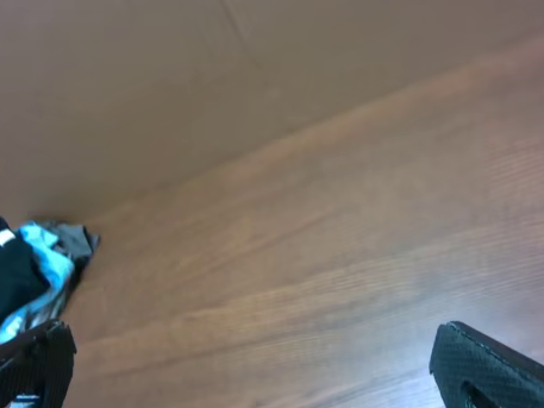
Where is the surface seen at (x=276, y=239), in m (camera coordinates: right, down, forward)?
(0.008, 0.063, 0.685)

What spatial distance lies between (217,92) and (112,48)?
0.679 ft

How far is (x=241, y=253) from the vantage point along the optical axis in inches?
27.58

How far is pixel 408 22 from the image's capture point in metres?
0.70

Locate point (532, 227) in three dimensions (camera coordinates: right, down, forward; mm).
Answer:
(336, 31, 512)

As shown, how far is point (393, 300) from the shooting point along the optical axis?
0.53 m

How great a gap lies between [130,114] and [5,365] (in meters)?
0.78

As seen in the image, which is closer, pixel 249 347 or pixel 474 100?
pixel 249 347

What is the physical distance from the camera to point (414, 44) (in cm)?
72.9

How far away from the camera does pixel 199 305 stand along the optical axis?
0.67 meters

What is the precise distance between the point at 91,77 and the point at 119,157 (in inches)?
7.87

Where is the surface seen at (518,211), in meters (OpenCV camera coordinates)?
(0.331, 0.009, 0.534)

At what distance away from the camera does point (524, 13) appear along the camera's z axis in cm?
70.5

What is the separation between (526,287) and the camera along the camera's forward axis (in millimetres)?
472

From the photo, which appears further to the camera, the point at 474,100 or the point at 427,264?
the point at 474,100

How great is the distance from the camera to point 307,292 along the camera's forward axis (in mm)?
593

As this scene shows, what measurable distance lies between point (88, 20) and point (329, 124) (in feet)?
1.62

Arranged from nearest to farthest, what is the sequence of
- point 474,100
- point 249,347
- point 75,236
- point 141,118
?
point 249,347 < point 474,100 < point 141,118 < point 75,236

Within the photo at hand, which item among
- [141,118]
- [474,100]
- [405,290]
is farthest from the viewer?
[141,118]

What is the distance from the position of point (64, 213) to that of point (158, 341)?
526mm

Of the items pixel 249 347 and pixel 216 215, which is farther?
pixel 216 215

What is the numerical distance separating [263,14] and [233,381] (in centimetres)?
59.4

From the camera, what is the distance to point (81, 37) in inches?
25.88
